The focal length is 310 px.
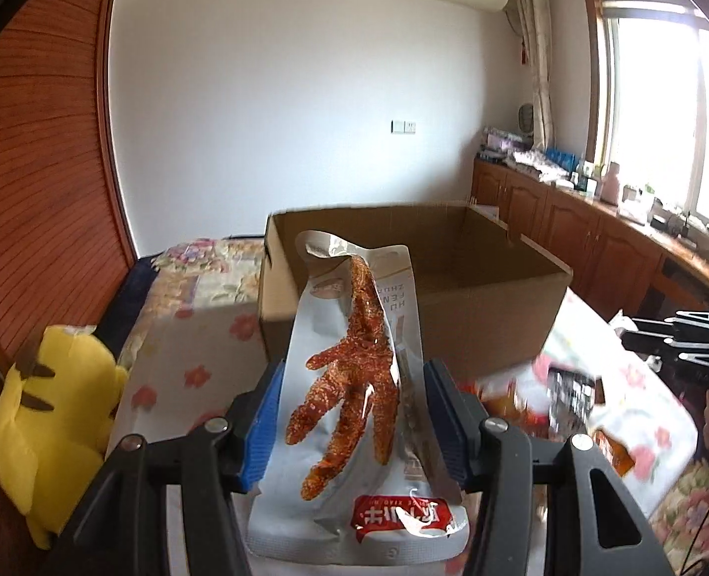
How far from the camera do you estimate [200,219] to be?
1.837m

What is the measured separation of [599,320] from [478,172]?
6.394 feet

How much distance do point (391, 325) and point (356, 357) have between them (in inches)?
0.84

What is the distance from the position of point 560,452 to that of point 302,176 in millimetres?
1995

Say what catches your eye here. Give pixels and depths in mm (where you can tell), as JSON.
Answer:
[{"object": "wooden wardrobe", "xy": [37, 181]}, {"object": "open cardboard box", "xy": [485, 315], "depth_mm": 250}, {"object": "yellow plush toy", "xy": [47, 414]}]

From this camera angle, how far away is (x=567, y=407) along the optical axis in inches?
8.96

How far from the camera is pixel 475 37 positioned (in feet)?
4.909

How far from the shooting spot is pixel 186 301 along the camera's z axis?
0.807 meters

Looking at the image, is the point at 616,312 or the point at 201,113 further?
the point at 201,113

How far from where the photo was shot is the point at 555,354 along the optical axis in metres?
0.329

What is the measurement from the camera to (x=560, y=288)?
26.3cm

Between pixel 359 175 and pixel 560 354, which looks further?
pixel 359 175

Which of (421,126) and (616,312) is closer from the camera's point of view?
(616,312)

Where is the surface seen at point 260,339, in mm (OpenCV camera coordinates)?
(-117, 64, 365)

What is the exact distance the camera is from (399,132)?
1834 millimetres

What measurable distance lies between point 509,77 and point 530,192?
3.426ft

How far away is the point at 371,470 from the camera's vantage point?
8.3cm

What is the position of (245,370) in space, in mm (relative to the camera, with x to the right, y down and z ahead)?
(-123, 93, 319)
